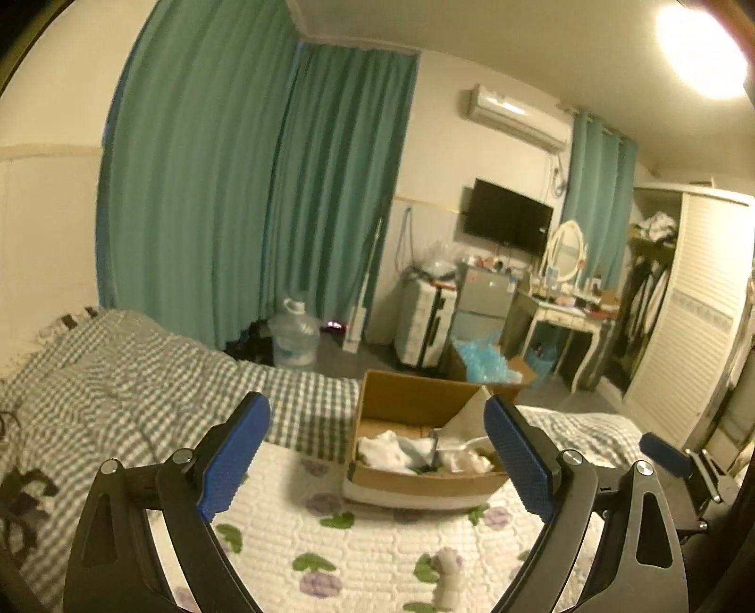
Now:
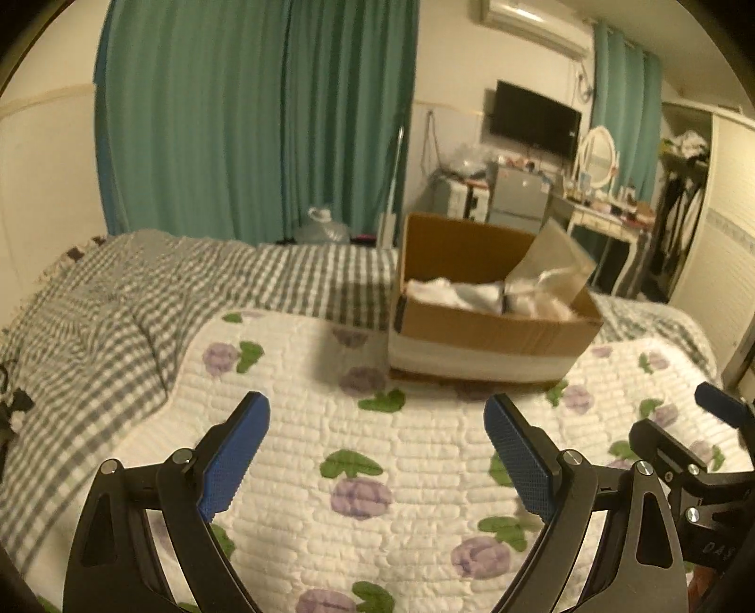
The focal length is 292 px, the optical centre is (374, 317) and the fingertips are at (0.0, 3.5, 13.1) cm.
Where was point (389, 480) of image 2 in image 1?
[340, 574]
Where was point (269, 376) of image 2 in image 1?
[253, 496]
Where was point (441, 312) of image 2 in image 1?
[382, 474]
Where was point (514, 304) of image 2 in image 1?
[442, 459]
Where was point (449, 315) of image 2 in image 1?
[388, 476]
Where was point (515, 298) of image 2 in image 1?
[443, 453]
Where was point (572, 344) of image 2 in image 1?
[487, 488]
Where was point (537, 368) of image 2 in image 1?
[458, 502]
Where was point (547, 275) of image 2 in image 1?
[468, 443]
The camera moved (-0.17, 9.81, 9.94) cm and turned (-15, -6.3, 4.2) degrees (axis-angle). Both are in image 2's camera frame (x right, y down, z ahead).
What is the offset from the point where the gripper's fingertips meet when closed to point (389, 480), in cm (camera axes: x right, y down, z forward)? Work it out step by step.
Same point in image 1: (340, 574)
Lens distortion: too large to triangulate
Depth ≈ 21.8 cm
Right of the camera ≈ 1.3 cm
Down from the camera ≈ 13.8 cm
From the fingertips = (right, down, depth) - fingertips = (1.3, 13.8, 21.8) - (0.0, 3.5, 13.1) = (1.3, 10.3, 8.7) cm
Between the fingers? no
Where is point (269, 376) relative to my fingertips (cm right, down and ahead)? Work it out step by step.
Same point in image 1: (253, 496)
Lens distortion: too large to triangulate
Depth ≈ 28.2 cm
Right of the camera ≈ -10.8 cm
Down from the camera ≈ 6.1 cm
From the fingertips = (right, down, depth) - fingertips = (-10.8, 6.1, 28.2) - (0.0, 3.5, 13.1) = (-10.8, 2.6, 15.1) cm
Between the fingers? no
